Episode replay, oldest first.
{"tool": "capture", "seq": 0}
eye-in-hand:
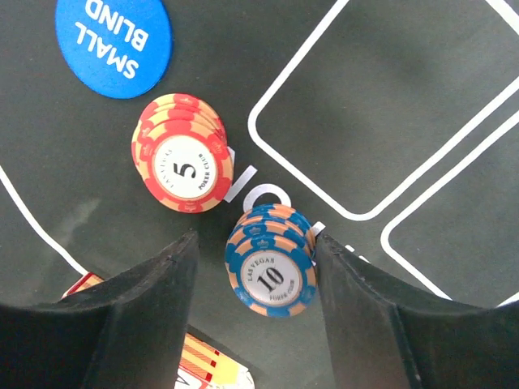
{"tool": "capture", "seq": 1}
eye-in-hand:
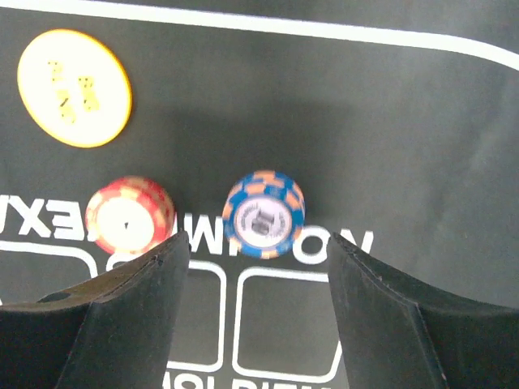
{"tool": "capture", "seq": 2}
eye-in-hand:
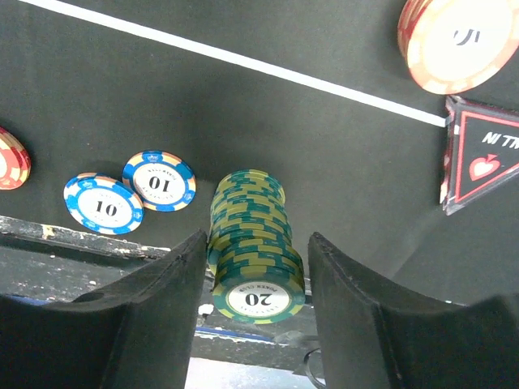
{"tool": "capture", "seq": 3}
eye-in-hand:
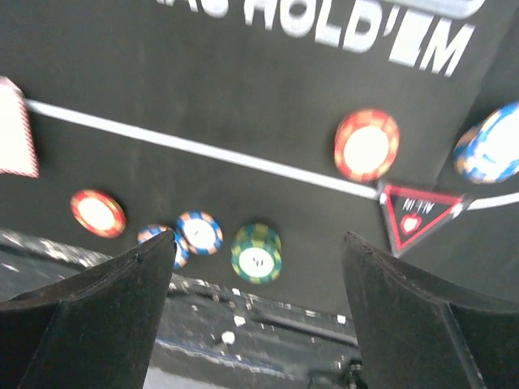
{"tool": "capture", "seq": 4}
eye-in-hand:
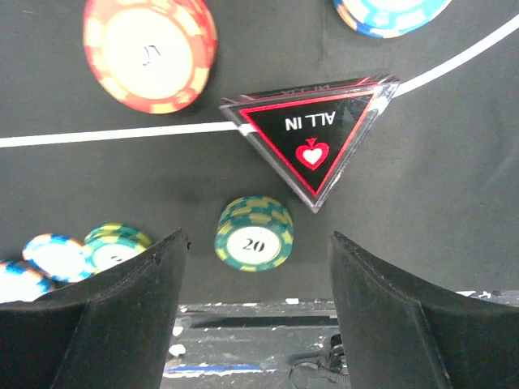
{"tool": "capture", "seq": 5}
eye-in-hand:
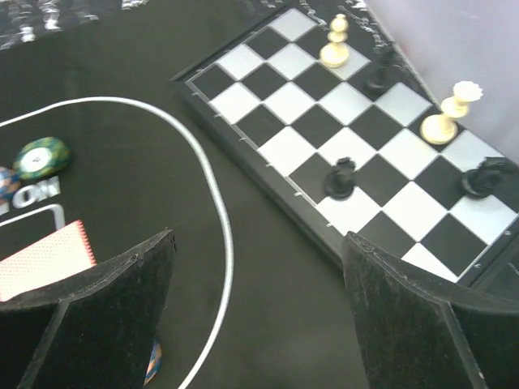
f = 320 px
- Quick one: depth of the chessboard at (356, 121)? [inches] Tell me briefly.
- Depth: 10.9 inches.
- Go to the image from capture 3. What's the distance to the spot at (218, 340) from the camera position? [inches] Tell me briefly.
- It's about 13.6 inches away.
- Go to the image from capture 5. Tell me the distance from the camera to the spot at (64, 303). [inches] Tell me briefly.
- 2.7 inches or so.
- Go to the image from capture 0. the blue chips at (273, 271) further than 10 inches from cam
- No
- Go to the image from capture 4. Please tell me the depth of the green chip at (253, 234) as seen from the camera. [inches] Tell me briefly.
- Maybe 6.3 inches.
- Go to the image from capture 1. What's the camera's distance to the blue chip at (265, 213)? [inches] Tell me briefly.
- 6.0 inches from the camera.
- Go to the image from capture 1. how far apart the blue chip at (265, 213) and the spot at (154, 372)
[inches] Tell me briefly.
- It's about 3.1 inches.
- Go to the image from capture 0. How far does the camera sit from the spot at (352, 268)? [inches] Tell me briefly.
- 3.9 inches.
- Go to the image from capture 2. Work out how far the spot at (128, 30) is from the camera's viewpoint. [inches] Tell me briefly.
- It's about 5.1 inches away.
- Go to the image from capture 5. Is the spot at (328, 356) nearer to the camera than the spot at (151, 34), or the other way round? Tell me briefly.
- The spot at (328, 356) is in front.
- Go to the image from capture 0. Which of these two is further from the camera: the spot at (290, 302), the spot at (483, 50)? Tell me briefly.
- The spot at (290, 302), by depth.
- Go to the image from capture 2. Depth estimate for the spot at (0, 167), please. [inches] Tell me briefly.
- I'd estimate 6.1 inches.
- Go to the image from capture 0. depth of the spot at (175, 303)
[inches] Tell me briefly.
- Depth: 4.3 inches.
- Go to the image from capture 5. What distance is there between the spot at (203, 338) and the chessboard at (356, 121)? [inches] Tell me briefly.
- Best guess: 8.8 inches.
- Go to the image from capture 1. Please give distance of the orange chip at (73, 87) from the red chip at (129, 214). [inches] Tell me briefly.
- Roughly 2.4 inches in a straight line.
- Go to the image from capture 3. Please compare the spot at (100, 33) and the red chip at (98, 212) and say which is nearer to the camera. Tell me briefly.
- The spot at (100, 33) is in front.
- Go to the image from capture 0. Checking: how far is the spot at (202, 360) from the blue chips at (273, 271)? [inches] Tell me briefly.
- 3.1 inches or so.
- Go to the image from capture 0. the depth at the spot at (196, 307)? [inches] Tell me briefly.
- 7.0 inches, roughly.
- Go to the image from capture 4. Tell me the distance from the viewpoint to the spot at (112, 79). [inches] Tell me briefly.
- The depth is 4.4 inches.
